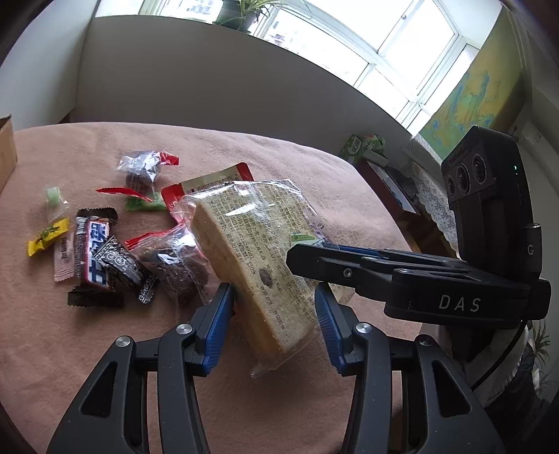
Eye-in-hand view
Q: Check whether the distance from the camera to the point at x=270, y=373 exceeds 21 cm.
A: No
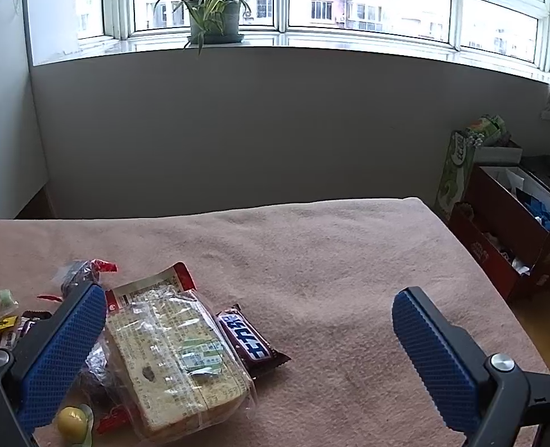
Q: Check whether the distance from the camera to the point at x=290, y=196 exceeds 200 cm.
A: No
